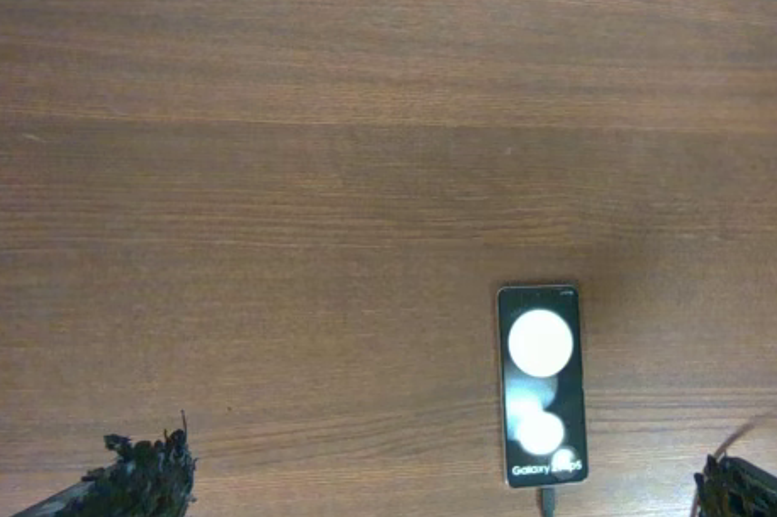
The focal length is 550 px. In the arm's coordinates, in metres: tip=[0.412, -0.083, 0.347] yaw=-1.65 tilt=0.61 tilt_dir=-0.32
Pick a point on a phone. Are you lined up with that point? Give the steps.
Phone: pixel (545, 441)
Where the gripper would land if it went straight down: (381, 388)
Offset right in the image ≈ 0.136 m
Offset up in the image ≈ -0.042 m
Image right, in the arm's axes = (cos(yaw), sin(yaw)) = (cos(-1.65), sin(-1.65)) = (-0.079, -0.997)
Image up, in the arm's axes = (-sin(yaw), cos(yaw)) = (0.997, -0.079)
Move = offset right × image right + offset up × image up = 0.136 × (-0.079, -0.997) + (-0.042) × (0.997, -0.079) = (-0.053, -0.132) m
Goal = tip + move = (0.412, -0.083) + (-0.053, -0.132) = (0.359, -0.215) m
Length of the move = √((-0.053)² + (-0.132)²) = 0.142 m
Lined up (within 0.02 m)? 0.142 ≥ 0.02, so no
